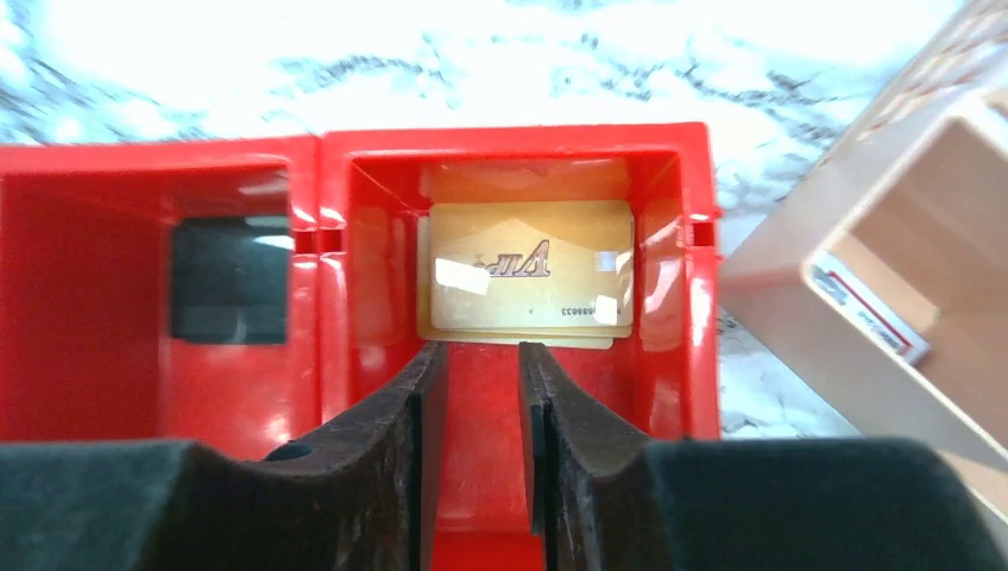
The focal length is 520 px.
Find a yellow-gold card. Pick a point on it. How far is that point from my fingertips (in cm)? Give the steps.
Where the fingertips would meet: pixel (484, 352), depth ≈ 14.9 cm
Yellow-gold card: pixel (530, 258), depth ≈ 22.0 cm
Forward = object depth − fingertip depth = 22.0 − 14.9 = 7.1 cm
Right of the fingertips ≈ 1.7 cm
Down from the fingertips ≈ -3.1 cm
Distance = √(forward² + right² + down²) = √(7.1² + 1.7² + (-3.1)²) = 7.9 cm
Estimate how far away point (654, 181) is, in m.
0.18
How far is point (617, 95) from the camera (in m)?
0.23
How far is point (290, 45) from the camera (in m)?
0.24
